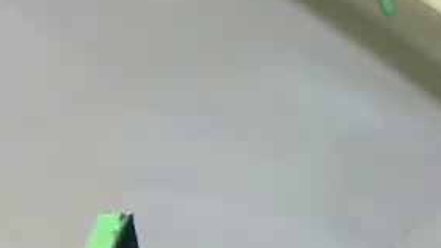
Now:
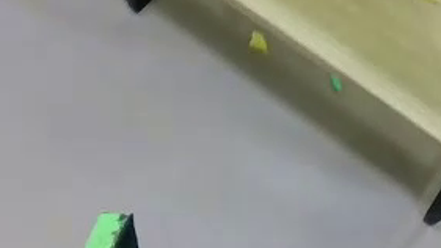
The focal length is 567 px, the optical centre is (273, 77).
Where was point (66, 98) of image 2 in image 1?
[105, 25]
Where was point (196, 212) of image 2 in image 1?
[245, 139]
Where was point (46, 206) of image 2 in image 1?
[86, 137]
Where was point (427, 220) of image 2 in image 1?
out of view
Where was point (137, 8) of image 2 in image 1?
out of view
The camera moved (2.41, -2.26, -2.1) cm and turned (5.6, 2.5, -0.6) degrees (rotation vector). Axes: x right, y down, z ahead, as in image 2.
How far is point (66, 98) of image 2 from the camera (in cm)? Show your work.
Match in image 1: (105, 25)
Lens distortion: too large to triangulate
Depth by eye ≈ 58.1 cm
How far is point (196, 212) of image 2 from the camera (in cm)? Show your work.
Match in image 1: (245, 139)
Lens distortion: small
Corrected for the turn = (245, 139) rotated by (-5.6, -2.5, 0.6) degrees = (219, 196)
Disparity in x = 219 − 196 = 23 px
Pixels from centre = 219 − 273 = -54 px
Depth = (focal length × move right − pixels from centre × move ahead) / disparity = (567 × 2.41 − (-54) × (-2.1)) / 23 = (1366.47 − 113.4) / 23 = 1253.07 / 23 = 54.5 cm
